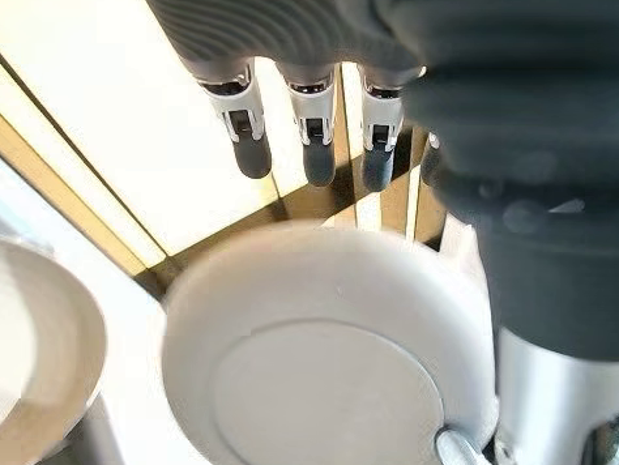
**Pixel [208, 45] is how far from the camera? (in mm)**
about 96 millimetres

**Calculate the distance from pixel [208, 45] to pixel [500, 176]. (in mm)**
about 71 millimetres

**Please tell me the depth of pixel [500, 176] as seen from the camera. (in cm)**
about 6.0 centimetres

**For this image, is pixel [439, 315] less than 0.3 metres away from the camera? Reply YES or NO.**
YES

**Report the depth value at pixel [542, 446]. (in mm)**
about 73 millimetres

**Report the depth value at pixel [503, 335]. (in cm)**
about 7.4 centimetres

